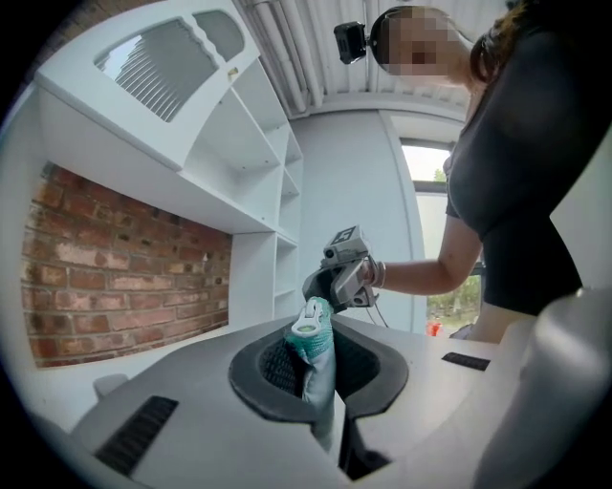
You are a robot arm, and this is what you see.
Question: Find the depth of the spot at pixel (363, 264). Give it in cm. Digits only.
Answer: 24.1

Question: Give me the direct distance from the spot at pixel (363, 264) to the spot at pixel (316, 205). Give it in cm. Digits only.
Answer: 82.9

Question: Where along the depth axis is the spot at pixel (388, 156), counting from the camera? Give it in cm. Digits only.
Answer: 101.7

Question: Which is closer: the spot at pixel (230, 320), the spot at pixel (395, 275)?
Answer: spot at pixel (395, 275)

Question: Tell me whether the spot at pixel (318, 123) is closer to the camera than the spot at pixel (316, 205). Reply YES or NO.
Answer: NO

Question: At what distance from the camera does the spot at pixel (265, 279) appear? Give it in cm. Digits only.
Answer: 55.1

